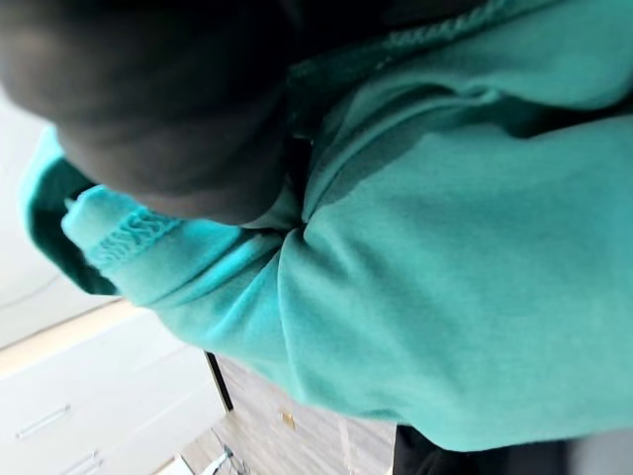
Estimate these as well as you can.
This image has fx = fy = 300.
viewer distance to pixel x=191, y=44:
0.06 meters
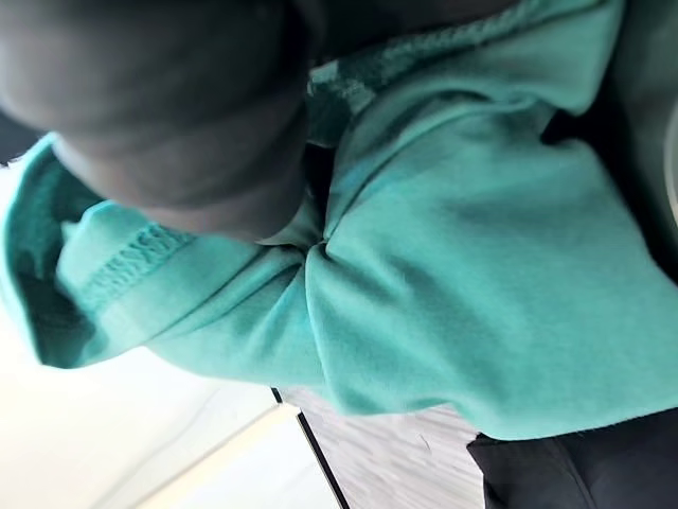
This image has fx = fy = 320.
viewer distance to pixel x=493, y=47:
0.09 meters
